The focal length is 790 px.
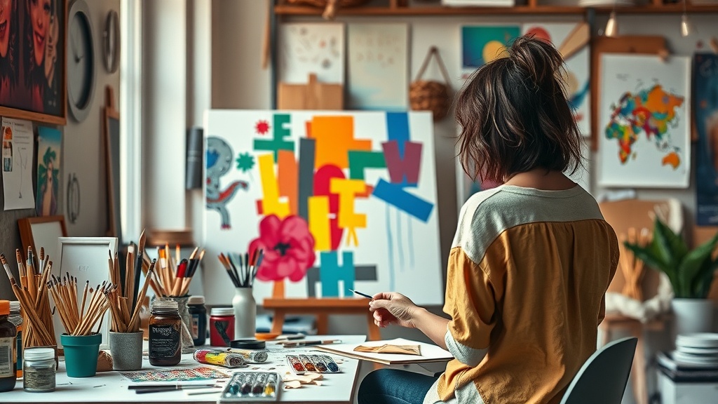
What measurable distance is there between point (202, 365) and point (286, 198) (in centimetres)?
188

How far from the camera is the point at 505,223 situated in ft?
5.10

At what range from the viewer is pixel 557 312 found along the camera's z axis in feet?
5.16

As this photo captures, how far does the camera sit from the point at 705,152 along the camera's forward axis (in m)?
4.21

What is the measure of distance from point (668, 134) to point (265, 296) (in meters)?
2.28

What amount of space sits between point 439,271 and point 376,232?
0.35 metres

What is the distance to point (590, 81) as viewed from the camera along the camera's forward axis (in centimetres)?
422

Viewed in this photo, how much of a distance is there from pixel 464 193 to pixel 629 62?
1.13 m

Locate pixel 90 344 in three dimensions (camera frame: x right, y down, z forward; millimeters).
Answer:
(-593, 316, 1756)

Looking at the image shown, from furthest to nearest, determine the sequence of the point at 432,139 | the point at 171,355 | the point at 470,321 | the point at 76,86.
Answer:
the point at 432,139 > the point at 76,86 > the point at 171,355 > the point at 470,321

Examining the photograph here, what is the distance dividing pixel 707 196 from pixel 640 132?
1.63 ft

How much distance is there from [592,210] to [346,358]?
73 centimetres

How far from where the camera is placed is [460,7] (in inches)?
162

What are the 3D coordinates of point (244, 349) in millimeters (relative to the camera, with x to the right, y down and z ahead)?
(-309, 397, 2137)

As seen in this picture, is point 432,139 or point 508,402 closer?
point 508,402

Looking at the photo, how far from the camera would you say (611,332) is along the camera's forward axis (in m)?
4.12

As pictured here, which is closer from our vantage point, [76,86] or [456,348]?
[456,348]

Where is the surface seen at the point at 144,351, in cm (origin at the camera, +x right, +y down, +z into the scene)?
(-58, 40, 213)

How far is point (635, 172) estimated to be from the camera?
166 inches

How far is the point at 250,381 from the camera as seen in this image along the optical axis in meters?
1.63

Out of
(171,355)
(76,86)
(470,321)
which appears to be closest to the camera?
(470,321)

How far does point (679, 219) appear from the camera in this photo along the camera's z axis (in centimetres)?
417
